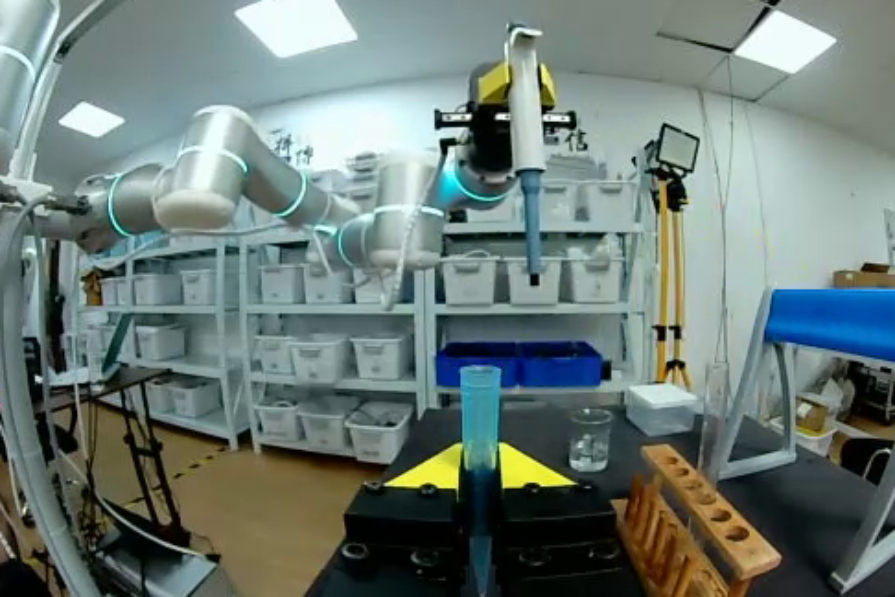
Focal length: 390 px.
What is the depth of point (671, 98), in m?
2.39
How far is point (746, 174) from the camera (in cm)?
237.9
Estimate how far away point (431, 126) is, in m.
2.50
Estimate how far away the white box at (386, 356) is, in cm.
221.9
